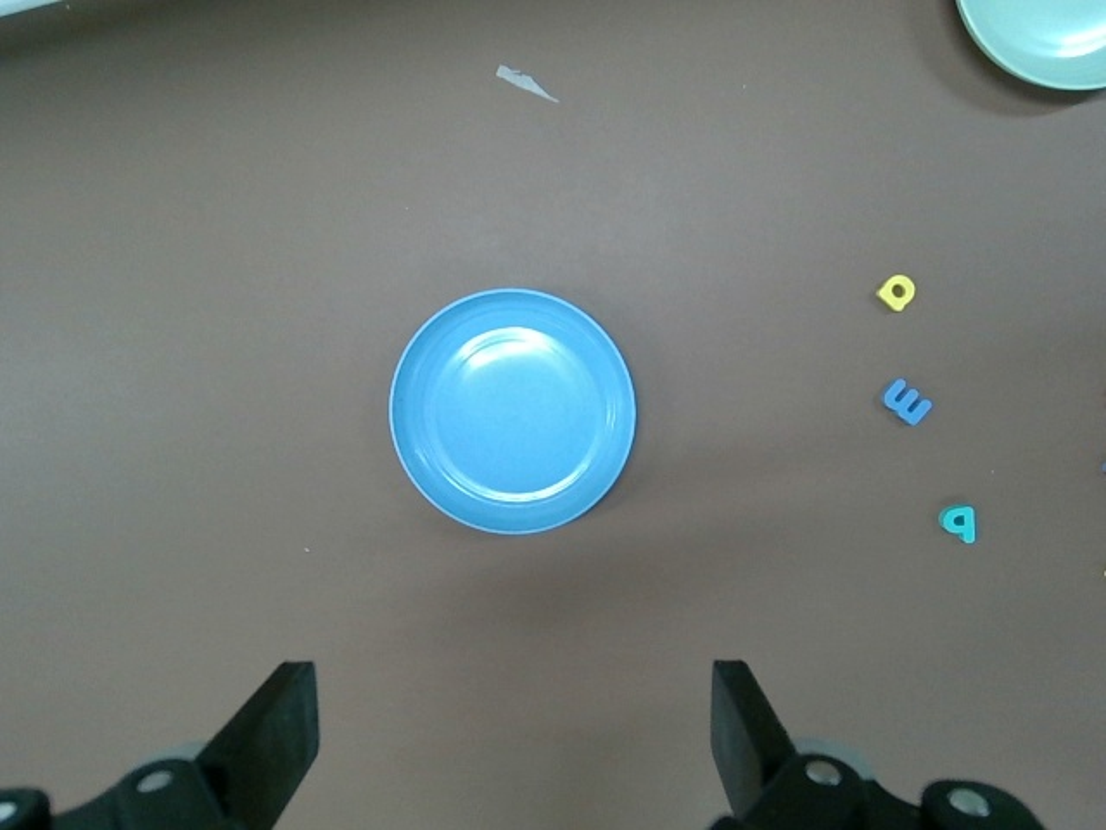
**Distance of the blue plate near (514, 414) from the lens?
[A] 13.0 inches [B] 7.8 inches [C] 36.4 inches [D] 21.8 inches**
D

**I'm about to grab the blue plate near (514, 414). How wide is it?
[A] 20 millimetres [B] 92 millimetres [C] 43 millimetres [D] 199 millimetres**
D

